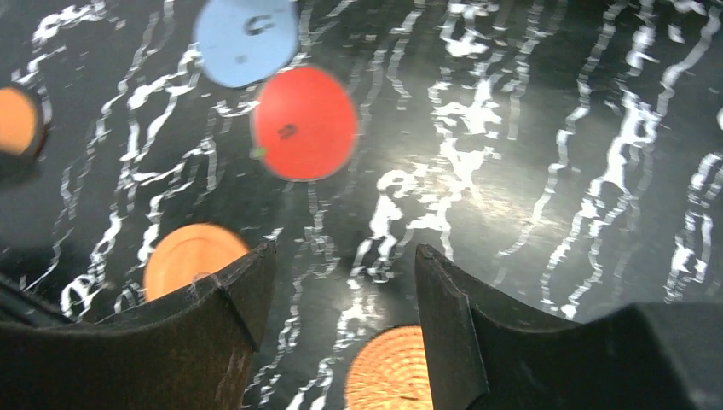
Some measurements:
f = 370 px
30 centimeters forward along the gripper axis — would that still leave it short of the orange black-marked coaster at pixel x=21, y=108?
No.

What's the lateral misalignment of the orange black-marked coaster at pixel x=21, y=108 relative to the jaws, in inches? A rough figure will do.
Left: 11 inches.

